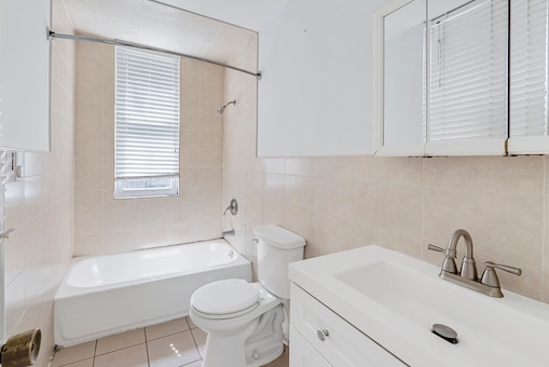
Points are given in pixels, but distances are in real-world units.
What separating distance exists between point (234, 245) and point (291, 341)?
65.3 inches

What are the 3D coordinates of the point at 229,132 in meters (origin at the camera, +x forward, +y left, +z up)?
(2.70, 0.51, 0.57)

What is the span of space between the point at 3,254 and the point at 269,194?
4.94 ft

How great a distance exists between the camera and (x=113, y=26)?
195 cm

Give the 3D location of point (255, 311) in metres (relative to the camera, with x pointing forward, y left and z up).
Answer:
(1.58, 0.13, -0.75)

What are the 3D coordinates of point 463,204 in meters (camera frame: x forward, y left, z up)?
(1.00, -0.67, -0.07)

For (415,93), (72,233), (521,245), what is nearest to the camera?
(521,245)

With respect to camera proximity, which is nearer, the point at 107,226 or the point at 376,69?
the point at 376,69

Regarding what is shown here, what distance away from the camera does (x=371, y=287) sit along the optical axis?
1084 millimetres

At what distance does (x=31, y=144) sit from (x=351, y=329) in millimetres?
1592

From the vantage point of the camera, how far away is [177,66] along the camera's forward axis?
253 centimetres

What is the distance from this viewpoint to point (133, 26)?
1.96 m

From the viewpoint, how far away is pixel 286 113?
1.81 m

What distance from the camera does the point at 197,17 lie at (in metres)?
1.86

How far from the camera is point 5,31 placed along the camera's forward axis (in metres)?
0.82

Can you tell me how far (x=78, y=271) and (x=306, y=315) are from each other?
2.05 m

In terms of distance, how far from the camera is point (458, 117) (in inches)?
37.6

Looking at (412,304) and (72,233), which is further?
(72,233)

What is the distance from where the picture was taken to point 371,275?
1.09 meters

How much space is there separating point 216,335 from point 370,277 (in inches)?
40.6

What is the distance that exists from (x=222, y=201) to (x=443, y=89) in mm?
2330

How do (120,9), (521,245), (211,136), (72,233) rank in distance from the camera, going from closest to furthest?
(521,245), (120,9), (72,233), (211,136)

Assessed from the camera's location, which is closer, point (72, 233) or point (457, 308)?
point (457, 308)
